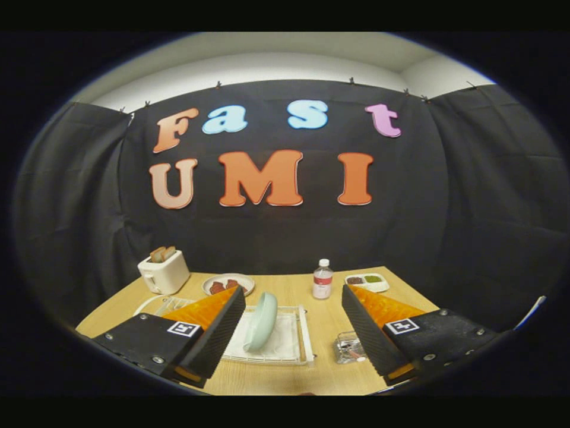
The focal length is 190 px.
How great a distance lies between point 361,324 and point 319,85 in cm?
94.2

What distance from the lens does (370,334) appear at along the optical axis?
0.076 m

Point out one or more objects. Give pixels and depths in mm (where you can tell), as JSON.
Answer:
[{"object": "small clear basket", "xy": [348, 348]}, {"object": "white wire dish rack", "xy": [282, 339]}, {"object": "table", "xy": [323, 323], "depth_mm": 464}, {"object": "pale green plate", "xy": [260, 321]}, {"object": "white toaster", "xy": [164, 272], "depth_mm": 544}, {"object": "white divided dish", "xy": [366, 281], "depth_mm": 661}]

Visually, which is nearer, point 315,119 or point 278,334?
point 278,334

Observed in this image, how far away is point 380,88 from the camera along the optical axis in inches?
25.90

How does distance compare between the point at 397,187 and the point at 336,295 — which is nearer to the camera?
the point at 336,295

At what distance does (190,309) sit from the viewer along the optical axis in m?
0.093

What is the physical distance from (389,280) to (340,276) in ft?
0.685

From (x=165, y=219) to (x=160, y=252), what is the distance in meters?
0.304

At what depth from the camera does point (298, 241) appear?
803 millimetres

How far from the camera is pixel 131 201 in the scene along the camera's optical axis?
31.84 inches

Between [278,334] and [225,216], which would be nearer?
[278,334]

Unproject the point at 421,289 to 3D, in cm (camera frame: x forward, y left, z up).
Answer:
(81.2, -76.3, -47.6)

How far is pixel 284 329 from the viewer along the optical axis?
44.0 cm

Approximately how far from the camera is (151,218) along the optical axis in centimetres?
85.3

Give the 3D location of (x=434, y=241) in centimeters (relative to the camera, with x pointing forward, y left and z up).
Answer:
(76.6, -75.6, -15.1)

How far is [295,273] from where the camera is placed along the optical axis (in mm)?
825

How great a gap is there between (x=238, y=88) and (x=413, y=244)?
3.810 feet
